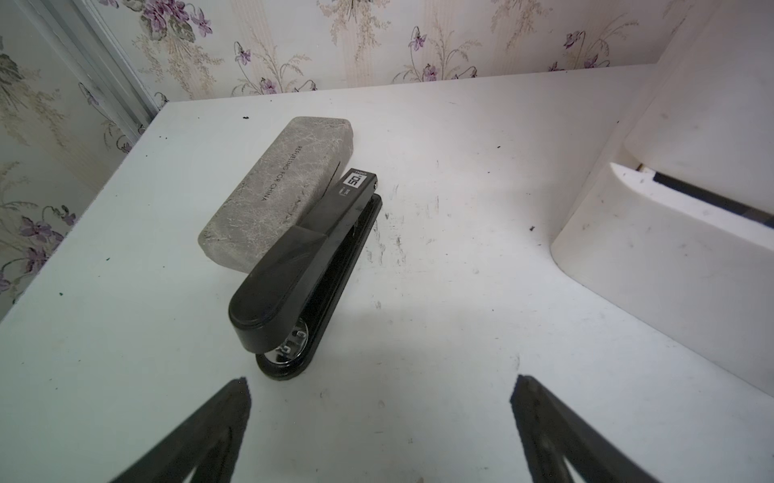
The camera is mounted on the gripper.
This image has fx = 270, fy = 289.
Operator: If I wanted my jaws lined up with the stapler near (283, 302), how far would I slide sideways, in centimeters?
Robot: Left by 4.9 centimeters.
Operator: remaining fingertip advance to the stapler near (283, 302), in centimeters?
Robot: ~4.4 centimeters.
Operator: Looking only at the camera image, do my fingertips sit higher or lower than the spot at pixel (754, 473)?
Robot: Higher.
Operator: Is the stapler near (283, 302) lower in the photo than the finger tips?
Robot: No.
